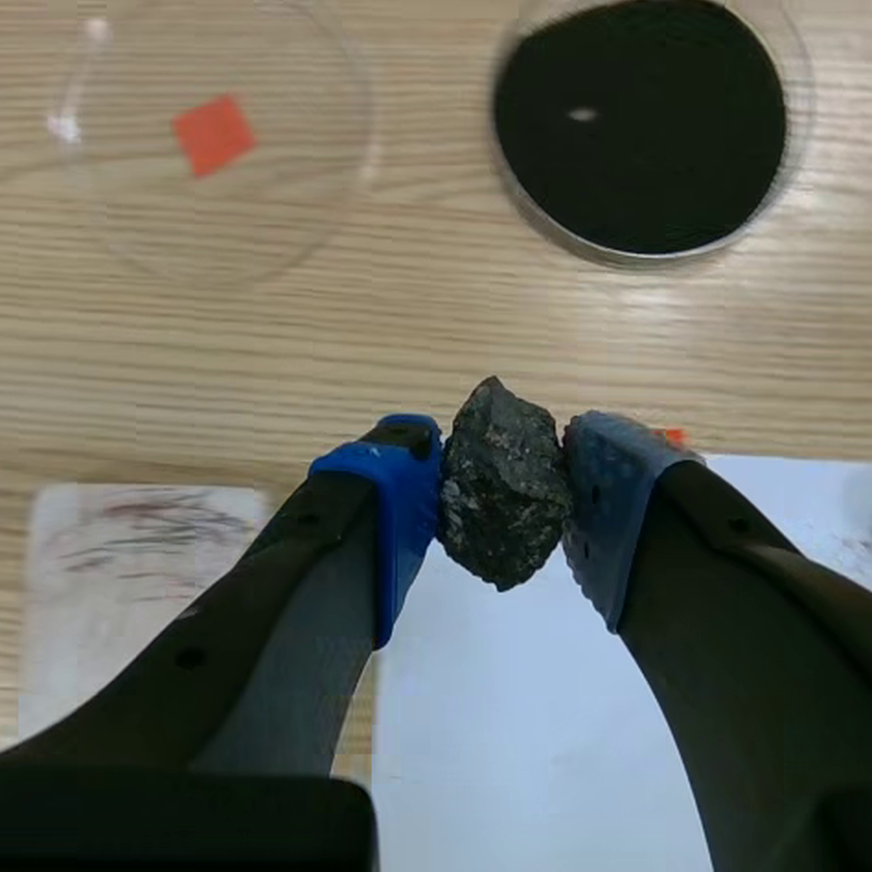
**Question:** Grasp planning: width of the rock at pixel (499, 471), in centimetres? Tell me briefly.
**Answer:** The rock at pixel (499, 471) is roughly 2.5cm across.

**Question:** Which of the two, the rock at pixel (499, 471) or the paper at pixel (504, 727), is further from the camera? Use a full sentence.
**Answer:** Of the two, the rock at pixel (499, 471) and the paper at pixel (504, 727), the farther is the paper.

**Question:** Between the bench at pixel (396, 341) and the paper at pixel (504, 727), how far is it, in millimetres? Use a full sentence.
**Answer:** Measured in 3D, the distance from the paper at pixel (504, 727) to the bench at pixel (396, 341) is 113mm.

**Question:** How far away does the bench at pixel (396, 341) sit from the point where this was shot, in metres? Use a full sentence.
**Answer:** The estimated depth of the bench at pixel (396, 341) from the camera is 0.210m.

